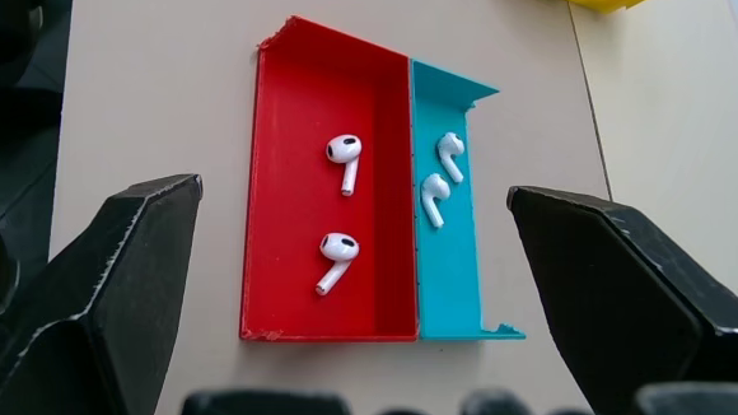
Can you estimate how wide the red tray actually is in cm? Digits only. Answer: 8.0
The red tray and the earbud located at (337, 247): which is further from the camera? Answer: red tray
